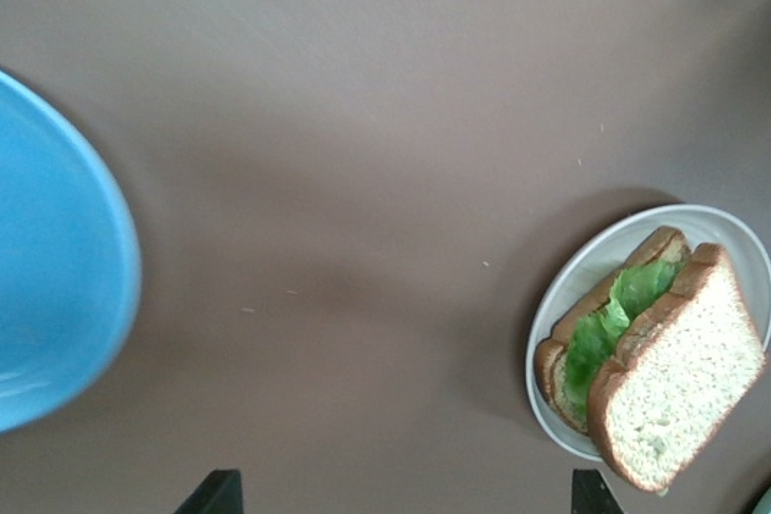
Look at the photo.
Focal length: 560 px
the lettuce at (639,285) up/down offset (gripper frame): 3.4 cm up
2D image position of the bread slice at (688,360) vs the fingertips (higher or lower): higher
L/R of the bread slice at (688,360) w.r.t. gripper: right
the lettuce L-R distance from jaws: 13.5 cm to the right
